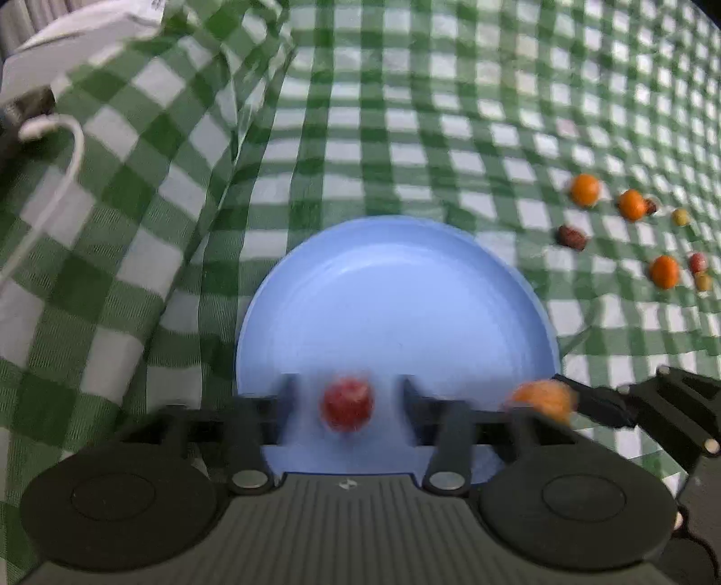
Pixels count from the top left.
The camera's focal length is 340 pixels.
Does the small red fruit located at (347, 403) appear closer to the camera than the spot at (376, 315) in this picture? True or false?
True.
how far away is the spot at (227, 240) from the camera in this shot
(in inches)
I'd say 9.3 inches.
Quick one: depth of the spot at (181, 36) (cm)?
17.0 centimeters or so.
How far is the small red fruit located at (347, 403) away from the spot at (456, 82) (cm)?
About 40.2 centimeters, straight-line.
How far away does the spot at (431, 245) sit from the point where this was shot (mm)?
Roughly 229 millimeters from the viewpoint.
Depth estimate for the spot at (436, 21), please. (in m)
It's 0.302 meters away.
